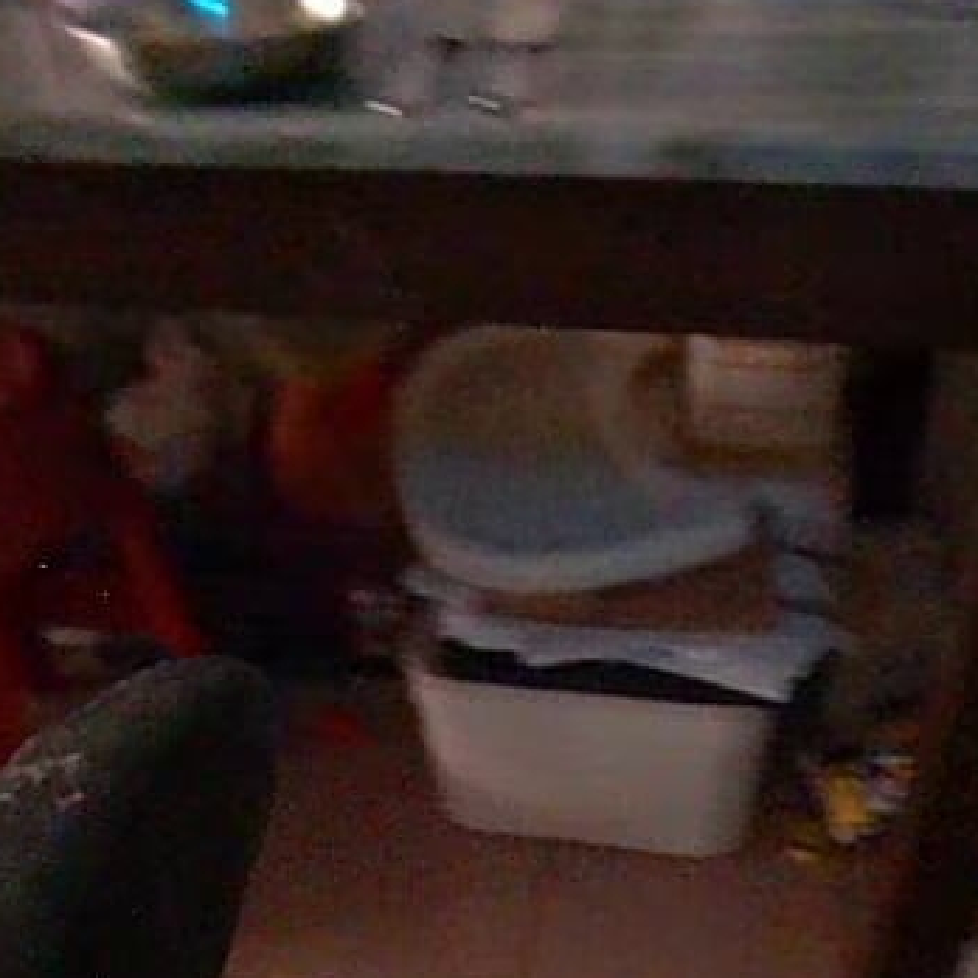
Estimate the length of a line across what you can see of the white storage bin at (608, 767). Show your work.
True span ≈ 29.9 cm
Edge pixels: (421, 741), (758, 788)
Span in pixels = √((758 − 421)² + (788 − 741)²) = 340 px
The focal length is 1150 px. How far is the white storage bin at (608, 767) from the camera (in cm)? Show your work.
Depth = focal length × true span ÷ span in pixels = 1150 × 29.9 ÷ 340 = 101.1 cm
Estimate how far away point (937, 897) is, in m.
0.741
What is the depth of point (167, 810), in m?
0.078
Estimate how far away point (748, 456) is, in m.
1.014
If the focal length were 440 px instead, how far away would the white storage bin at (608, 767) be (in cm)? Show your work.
Depth = focal length × true span ÷ span in pixels = 440 × 29.9 ÷ 340 = 38.7 cm
